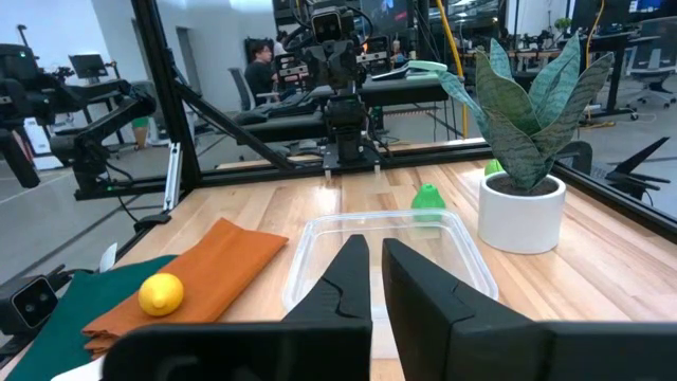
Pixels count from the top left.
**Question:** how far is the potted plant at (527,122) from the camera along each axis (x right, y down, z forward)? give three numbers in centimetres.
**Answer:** (20.0, -7.6, 35.8)

